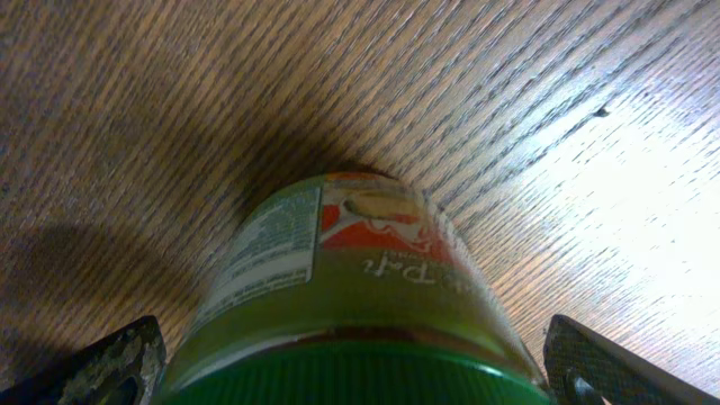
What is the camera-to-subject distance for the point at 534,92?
3.62 inches

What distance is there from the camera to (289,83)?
0.290 feet

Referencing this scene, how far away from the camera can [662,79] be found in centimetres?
9.2

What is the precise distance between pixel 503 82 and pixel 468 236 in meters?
0.044

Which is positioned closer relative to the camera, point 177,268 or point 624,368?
point 624,368

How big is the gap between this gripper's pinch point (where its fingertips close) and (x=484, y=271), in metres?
0.046

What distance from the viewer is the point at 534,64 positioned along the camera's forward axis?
8.9 centimetres

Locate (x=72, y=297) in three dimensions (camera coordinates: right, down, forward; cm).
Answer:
(-8.8, 3.0, 11.1)

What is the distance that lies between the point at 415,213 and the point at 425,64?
0.038 meters

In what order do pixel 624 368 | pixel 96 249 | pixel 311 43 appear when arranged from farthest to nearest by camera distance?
pixel 96 249, pixel 311 43, pixel 624 368

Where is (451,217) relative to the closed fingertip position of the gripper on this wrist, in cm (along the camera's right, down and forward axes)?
(2.8, -3.0, 1.1)

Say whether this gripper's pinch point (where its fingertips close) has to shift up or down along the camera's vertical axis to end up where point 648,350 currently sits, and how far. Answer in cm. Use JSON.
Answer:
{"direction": "down", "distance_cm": 2.0}

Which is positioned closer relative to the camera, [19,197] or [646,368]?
[646,368]

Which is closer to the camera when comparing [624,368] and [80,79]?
[624,368]

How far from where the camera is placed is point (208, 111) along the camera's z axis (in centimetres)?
9.0

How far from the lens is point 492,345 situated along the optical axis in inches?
2.10

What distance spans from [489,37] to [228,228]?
0.084m

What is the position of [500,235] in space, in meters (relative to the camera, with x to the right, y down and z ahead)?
(0.043, 0.010, 0.109)

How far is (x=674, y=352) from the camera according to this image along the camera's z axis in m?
0.133

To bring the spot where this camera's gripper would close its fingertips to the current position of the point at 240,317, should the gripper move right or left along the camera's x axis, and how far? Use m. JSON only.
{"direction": "left", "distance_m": 0.017}

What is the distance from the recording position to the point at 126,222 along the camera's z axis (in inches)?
4.01

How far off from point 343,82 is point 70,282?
10.1 centimetres

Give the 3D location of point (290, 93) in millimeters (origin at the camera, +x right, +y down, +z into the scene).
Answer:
(-16, -26, 89)

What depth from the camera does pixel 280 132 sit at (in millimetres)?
93

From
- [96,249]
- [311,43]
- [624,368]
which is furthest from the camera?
[96,249]

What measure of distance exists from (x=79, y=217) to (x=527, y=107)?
0.408ft
